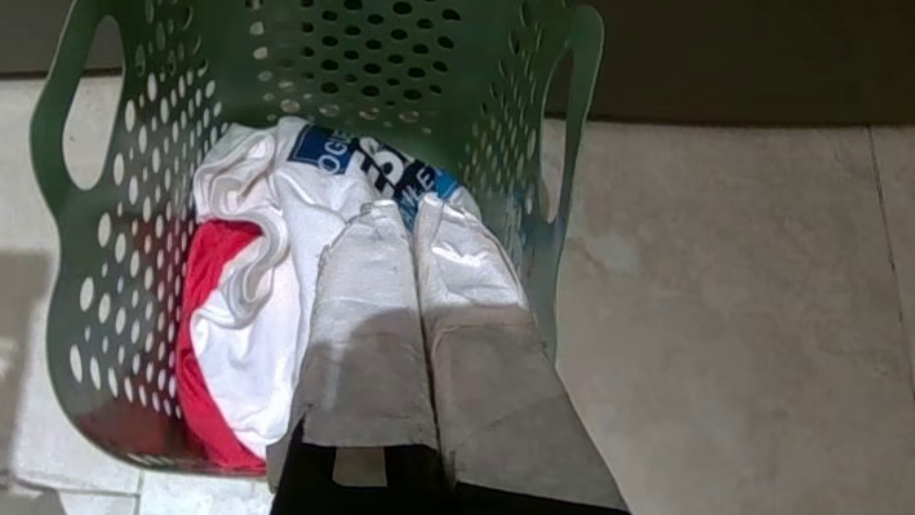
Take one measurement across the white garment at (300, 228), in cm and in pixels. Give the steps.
Real size: about 22.4 cm
Opposite edges: (196, 351), (374, 141)
Size in pixels = sqrt((374 - 196)^2 + (351 - 141)^2) = 275 px
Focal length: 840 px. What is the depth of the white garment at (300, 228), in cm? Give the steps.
Depth = focal length * real size / size in pixels = 840 * 22.4 / 275 = 68.4 cm
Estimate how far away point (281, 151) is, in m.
0.668
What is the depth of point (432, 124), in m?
0.775
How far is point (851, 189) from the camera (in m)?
0.803
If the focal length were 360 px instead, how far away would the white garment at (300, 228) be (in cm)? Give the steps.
Depth = focal length * real size / size in pixels = 360 * 22.4 / 275 = 29.3 cm
